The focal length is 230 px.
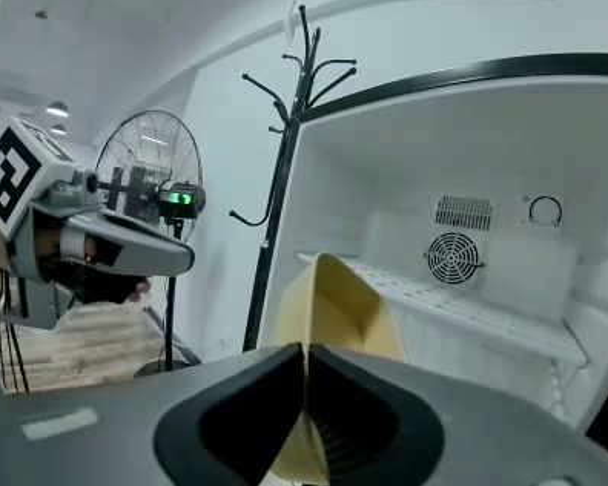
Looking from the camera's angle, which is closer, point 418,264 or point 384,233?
point 418,264

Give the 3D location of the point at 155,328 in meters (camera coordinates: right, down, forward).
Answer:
(-1.155, 0.680, 1.595)

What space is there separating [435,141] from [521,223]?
171 mm

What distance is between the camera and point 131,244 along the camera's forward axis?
0.14 metres

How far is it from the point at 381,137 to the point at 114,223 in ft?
1.07

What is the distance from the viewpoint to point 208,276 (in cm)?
124.9

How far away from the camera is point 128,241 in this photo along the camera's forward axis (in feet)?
0.46

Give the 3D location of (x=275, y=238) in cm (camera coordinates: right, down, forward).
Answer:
(-4.3, -0.7, 34.9)

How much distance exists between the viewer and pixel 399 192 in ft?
1.34

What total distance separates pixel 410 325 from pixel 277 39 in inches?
58.60

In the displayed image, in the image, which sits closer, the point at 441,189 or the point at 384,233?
the point at 441,189

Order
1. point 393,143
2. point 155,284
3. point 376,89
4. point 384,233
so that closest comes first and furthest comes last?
point 376,89 < point 393,143 < point 384,233 < point 155,284

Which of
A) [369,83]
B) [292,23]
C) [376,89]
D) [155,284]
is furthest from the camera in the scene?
[155,284]

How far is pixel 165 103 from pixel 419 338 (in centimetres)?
298.5

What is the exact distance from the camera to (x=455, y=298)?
274 mm

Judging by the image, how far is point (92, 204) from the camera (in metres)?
0.18

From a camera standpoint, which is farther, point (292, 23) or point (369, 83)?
point (292, 23)

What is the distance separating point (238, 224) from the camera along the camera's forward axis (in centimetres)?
110.6

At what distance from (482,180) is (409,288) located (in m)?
0.21

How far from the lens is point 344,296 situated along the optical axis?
0.634 ft

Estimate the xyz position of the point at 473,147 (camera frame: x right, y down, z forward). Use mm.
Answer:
(207, -115, 234)

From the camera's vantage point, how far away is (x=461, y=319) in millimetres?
181

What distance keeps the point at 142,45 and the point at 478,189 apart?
4.46 meters
